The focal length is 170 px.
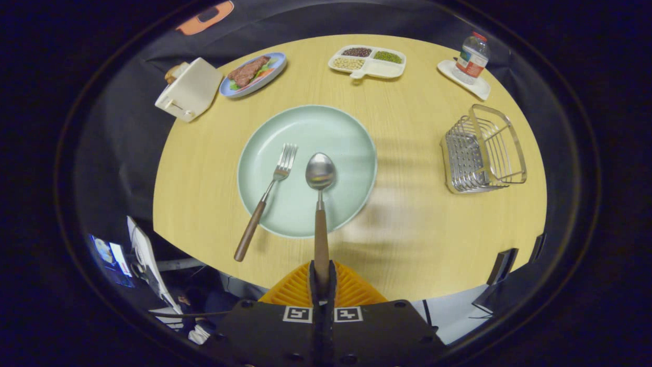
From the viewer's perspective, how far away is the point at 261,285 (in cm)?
21.8

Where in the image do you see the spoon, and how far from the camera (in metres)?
(320, 205), 0.183 metres

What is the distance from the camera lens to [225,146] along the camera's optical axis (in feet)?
0.96

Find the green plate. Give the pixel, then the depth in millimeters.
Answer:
[350,137], 225 millimeters

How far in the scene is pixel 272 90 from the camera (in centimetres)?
30.2

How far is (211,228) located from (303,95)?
0.34 meters

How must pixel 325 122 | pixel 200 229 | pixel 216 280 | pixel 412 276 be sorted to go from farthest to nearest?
pixel 216 280
pixel 200 229
pixel 325 122
pixel 412 276

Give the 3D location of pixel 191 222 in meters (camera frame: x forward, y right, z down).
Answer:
(0.281, -0.309, 0.098)

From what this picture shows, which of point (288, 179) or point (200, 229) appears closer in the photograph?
point (288, 179)

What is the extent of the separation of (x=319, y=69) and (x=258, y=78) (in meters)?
0.15

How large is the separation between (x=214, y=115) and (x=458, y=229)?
0.57m

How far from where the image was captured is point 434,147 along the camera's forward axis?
0.21m

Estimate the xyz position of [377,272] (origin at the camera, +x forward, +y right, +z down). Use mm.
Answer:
(186, 68, 135)

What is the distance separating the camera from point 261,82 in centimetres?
28.5

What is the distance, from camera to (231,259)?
24.0cm

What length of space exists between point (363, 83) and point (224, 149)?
309 mm

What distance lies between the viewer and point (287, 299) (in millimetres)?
75

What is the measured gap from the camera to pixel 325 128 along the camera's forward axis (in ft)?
0.78
